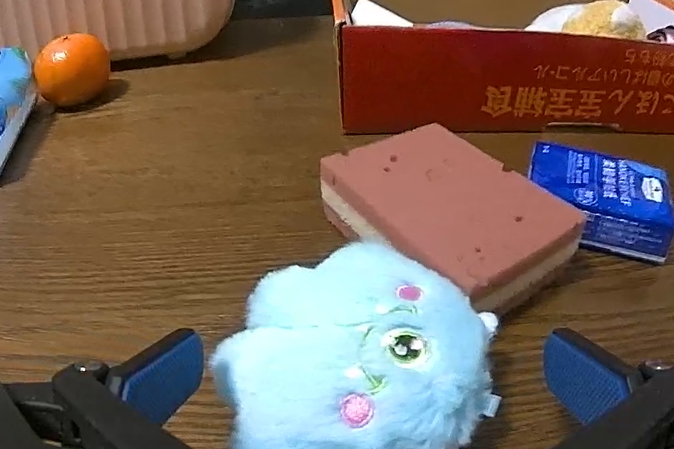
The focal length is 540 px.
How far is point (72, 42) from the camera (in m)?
0.352
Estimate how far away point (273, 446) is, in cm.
13.2
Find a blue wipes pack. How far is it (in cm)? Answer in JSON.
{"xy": [626, 197], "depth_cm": 23.3}
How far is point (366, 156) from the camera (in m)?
0.244
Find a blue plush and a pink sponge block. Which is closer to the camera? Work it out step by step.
Blue plush: pixel (356, 372), depth ~ 14.1 cm
Pink sponge block: pixel (419, 191), depth ~ 22.3 cm
Compare the depths: 14.1 < 22.3
Closer: blue plush
